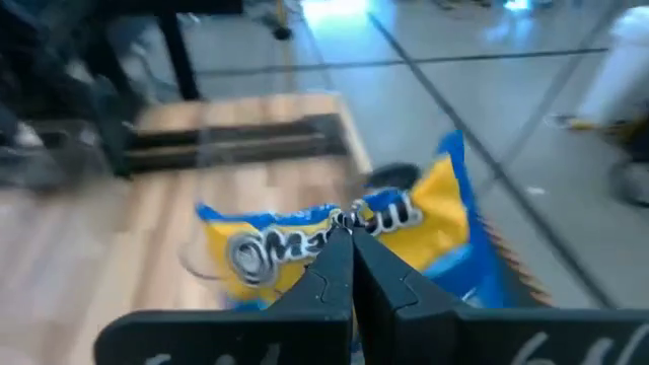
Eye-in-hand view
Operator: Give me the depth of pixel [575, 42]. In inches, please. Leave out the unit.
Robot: 106.0
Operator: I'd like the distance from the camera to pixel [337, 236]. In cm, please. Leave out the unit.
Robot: 9.8
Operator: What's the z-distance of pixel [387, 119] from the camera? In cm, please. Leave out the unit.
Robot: 187.9
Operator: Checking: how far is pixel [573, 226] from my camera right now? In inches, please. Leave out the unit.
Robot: 54.1
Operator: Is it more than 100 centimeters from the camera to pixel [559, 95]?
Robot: yes
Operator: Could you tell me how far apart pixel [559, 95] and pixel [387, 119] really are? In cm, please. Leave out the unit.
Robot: 120.3
